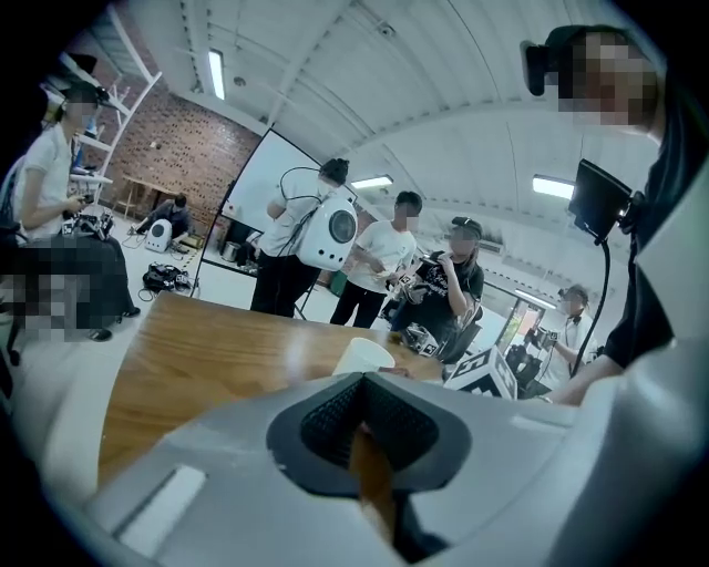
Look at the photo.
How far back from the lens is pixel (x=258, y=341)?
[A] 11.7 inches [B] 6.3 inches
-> [A]
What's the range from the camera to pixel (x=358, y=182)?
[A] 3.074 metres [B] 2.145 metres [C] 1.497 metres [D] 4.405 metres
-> [A]
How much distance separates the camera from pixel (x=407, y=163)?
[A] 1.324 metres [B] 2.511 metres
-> [B]
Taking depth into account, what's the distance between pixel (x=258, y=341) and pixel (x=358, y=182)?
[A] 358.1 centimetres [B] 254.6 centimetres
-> [A]
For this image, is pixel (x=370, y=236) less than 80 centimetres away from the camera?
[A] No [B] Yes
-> [A]
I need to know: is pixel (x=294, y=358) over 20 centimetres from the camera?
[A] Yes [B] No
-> [A]
